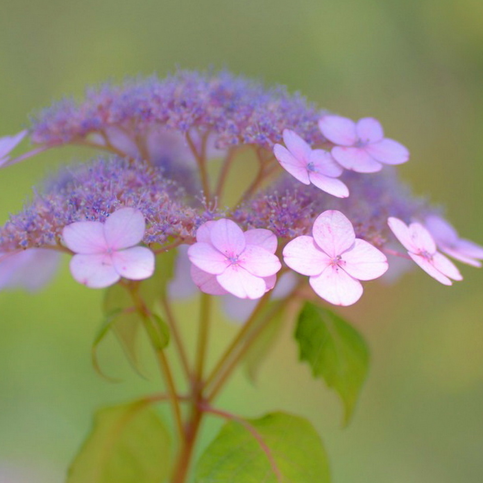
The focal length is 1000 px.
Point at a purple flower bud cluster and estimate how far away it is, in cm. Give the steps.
Location: (182, 109)
Edge pixels: (32, 120), (321, 112)
Size in the image = √((321 − 32)² + (120 − 112)²) = 289 px
Physical size ≈ 7.9 cm
Depth = focal length × physical size / size in the image = 1000 × 7.9 / 289 = 27.3 cm
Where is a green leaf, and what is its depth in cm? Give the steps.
Location: (333, 352)
Edge pixels: (307, 302), (356, 403)
Size in the image = √((356 − 307)² + (403 − 302)²) = 112 px
Physical size ≈ 3.2 cm
Depth = focal length × physical size / size in the image = 1000 × 3.2 / 112 = 28.6 cm
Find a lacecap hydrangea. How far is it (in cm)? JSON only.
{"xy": [190, 213], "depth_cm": 24.3}
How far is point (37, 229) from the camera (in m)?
0.241
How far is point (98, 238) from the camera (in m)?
0.227
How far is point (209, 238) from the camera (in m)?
0.233
